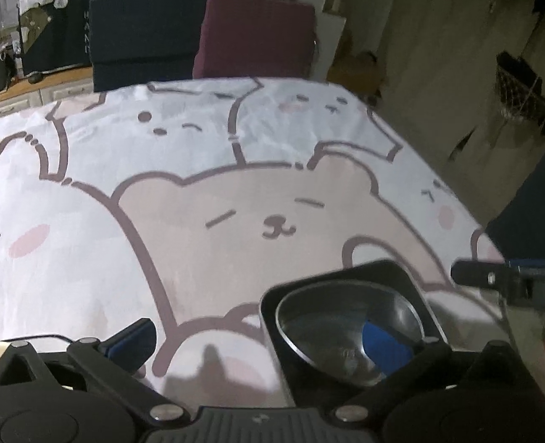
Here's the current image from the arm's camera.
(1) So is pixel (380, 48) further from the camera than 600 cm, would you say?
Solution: no
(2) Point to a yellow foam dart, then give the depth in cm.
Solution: no yellow foam dart in view
